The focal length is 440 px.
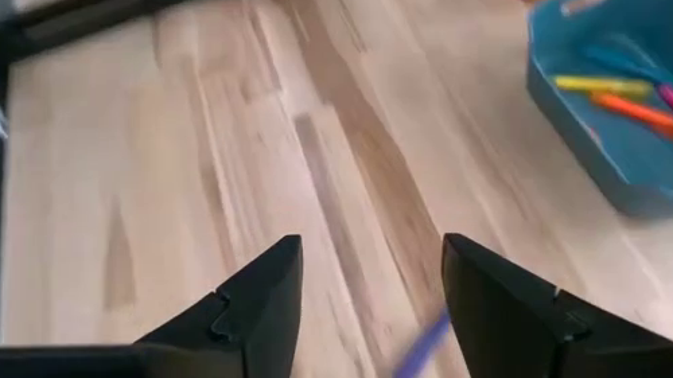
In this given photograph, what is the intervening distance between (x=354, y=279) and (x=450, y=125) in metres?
0.172

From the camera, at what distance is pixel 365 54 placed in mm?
468

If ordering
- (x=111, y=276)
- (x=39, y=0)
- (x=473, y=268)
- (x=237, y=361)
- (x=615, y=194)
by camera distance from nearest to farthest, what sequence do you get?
(x=237, y=361)
(x=473, y=268)
(x=615, y=194)
(x=111, y=276)
(x=39, y=0)

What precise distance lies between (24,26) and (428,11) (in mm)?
509

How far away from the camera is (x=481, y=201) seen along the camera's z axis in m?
0.381

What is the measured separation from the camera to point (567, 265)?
0.349m

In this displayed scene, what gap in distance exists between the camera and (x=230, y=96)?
0.471m

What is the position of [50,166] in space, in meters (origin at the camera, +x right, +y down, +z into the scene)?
(-0.311, -0.025, 0.468)

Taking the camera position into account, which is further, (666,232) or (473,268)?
(666,232)

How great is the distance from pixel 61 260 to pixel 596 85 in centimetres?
53.4

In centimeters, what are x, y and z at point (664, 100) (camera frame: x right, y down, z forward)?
(29.6, -8.0, 38.8)

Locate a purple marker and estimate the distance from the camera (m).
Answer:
(420, 347), 0.337 m

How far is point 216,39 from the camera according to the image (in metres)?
0.510

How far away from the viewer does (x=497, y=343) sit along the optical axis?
0.078 m

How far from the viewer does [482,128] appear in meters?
0.410

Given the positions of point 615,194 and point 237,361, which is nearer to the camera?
point 237,361

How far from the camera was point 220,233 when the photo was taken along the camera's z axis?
0.406 meters

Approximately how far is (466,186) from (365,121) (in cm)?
11.7
